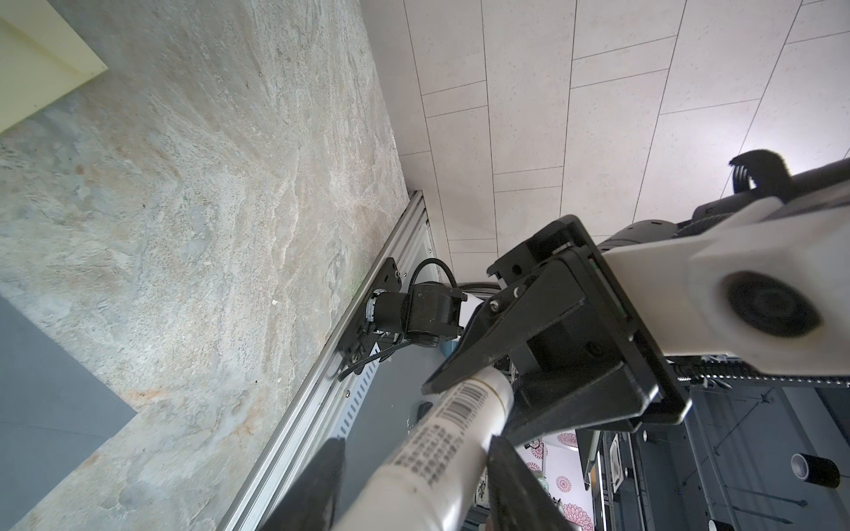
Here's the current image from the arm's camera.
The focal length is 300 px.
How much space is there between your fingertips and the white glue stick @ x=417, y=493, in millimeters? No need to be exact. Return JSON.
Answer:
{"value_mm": 19}
